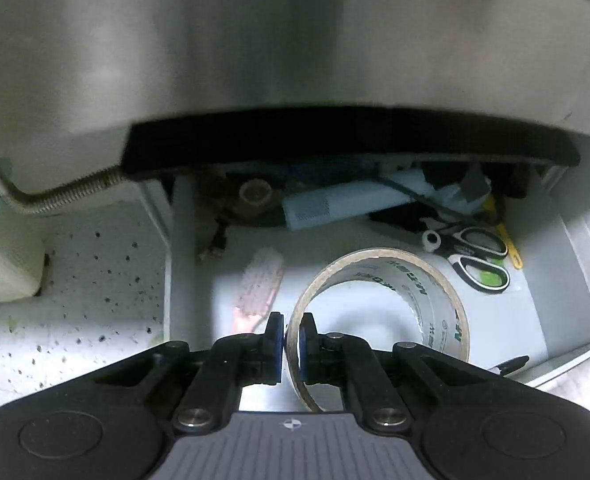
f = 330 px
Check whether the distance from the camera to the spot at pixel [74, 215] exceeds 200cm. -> no
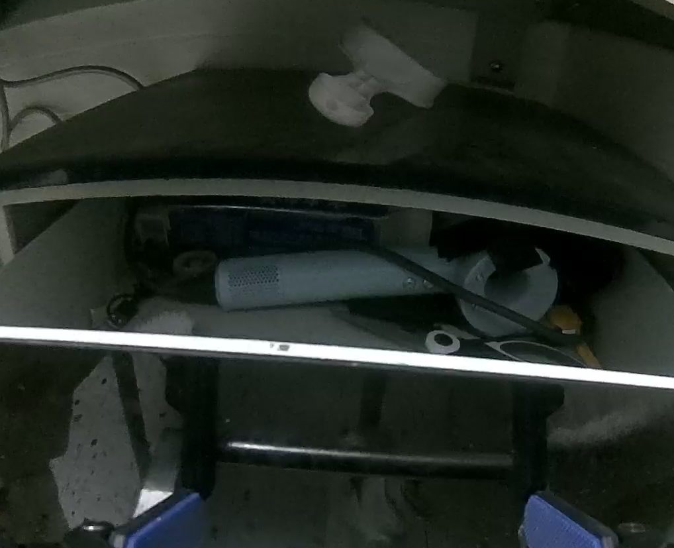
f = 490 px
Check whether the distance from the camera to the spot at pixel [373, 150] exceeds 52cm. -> no
